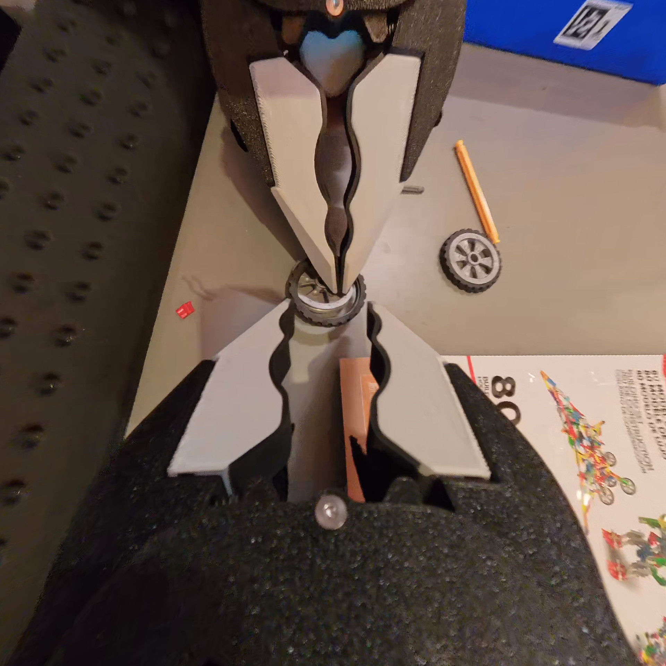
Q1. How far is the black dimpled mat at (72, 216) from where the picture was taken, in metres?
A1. about 0.136m

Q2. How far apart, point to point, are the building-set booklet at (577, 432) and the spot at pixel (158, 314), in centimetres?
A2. about 27.2cm

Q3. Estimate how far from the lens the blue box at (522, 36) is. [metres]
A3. about 0.242m

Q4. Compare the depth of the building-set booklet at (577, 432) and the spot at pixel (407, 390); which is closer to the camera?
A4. the spot at pixel (407, 390)

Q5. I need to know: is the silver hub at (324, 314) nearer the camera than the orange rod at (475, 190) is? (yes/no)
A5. yes

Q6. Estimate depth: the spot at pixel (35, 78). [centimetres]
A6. about 14.5cm

